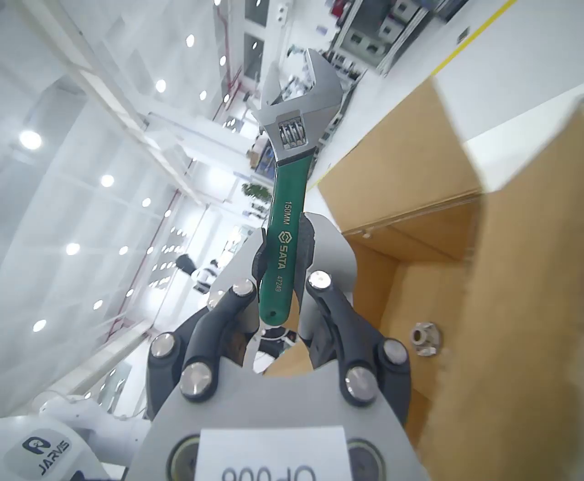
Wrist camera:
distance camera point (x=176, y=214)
~7.260 m
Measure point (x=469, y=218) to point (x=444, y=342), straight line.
~0.209 m
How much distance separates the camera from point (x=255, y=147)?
~5.175 m
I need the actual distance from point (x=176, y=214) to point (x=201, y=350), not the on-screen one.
~8.025 m
